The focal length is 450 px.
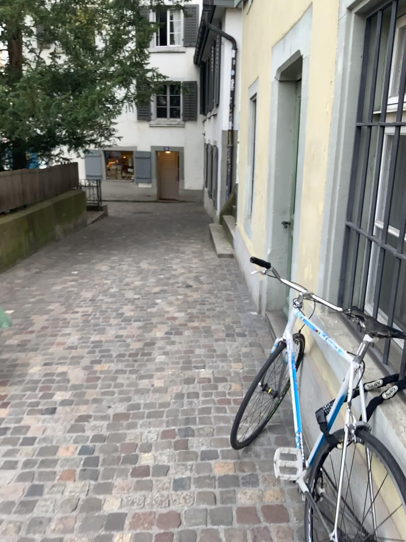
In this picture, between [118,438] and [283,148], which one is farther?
[283,148]

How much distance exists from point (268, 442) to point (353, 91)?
1.78 meters

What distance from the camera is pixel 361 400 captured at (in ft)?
5.16

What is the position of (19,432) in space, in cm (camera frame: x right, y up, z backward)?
(-105, -95, -257)

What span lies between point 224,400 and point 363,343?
1546mm

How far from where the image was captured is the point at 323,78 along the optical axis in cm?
233

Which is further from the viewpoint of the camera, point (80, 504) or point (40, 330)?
point (40, 330)

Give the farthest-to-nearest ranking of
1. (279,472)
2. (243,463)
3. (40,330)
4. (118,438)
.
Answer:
(40,330) > (118,438) > (243,463) > (279,472)

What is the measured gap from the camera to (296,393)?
2.52 meters

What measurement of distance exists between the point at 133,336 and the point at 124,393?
1.03m

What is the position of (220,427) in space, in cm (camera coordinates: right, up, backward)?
(10, -92, -255)

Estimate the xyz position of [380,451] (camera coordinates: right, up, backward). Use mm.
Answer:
(586, -610, -1479)

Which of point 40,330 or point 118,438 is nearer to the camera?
point 118,438

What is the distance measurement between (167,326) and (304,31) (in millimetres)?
2629

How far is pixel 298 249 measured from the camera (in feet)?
9.05

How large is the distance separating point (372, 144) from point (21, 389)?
2.63m

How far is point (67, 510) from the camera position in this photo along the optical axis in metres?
1.97

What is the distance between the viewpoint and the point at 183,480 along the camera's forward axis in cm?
213

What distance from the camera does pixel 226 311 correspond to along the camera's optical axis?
4.48m

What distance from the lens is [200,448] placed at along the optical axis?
2.37 metres

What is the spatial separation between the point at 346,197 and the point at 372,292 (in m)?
0.47

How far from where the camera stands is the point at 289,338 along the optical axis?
2.25m

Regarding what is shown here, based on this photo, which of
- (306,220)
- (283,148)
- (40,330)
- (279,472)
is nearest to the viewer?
(279,472)
